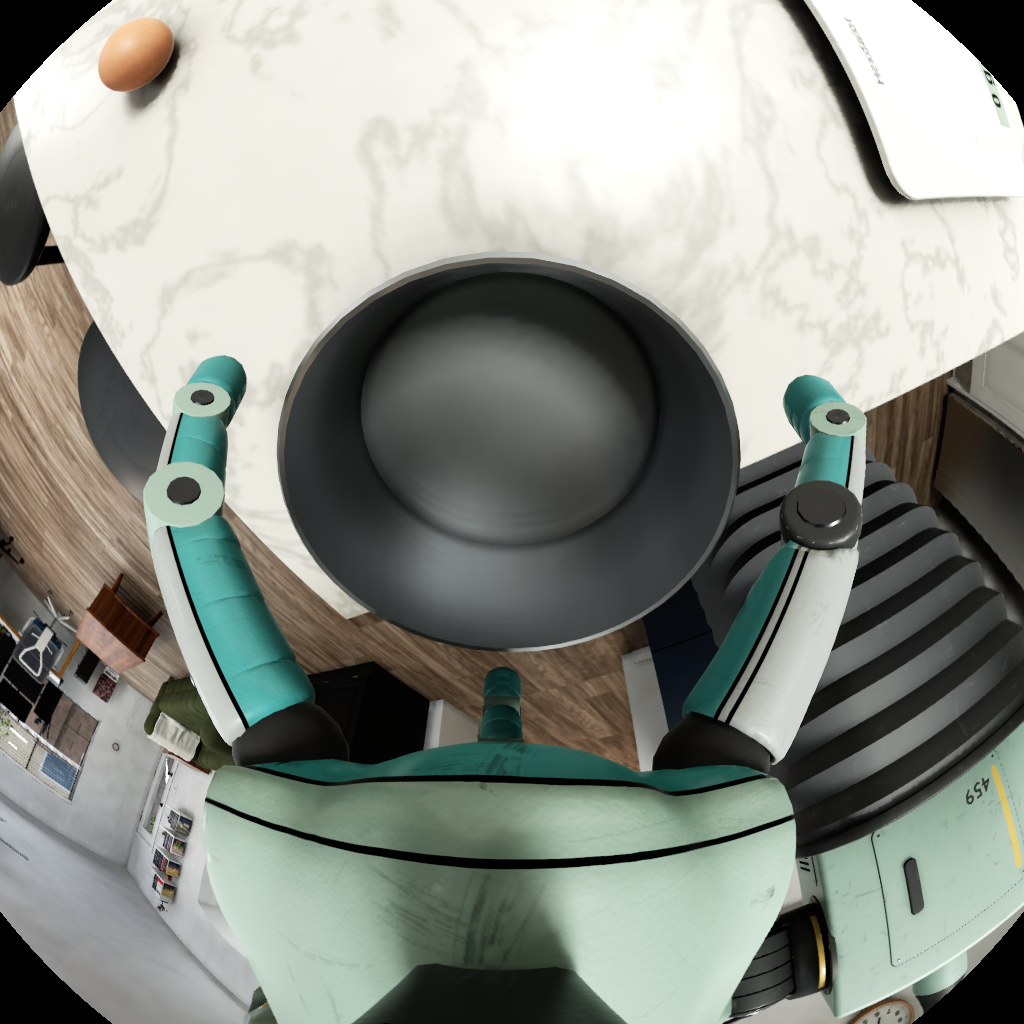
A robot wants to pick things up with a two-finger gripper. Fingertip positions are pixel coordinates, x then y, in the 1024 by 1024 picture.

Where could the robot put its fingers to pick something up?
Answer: [[527, 191], [552, 338]]

